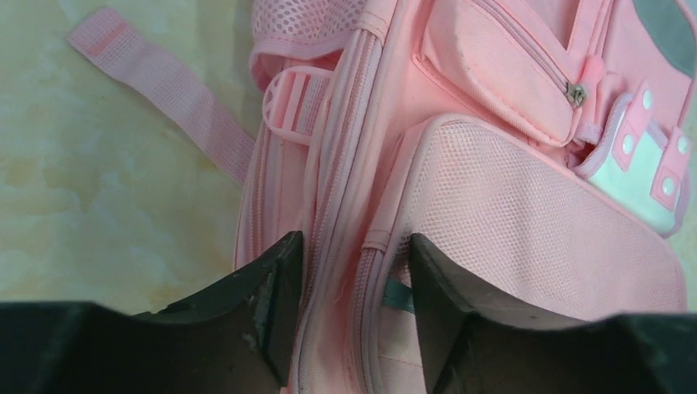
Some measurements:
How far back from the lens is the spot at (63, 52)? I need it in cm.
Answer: 16.1 cm
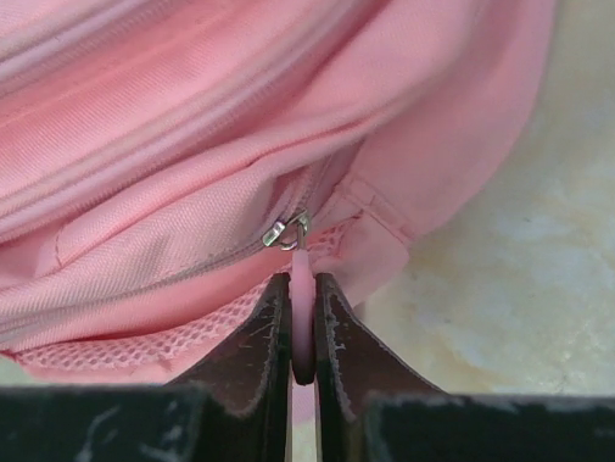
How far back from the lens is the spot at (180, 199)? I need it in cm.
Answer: 14.5 cm
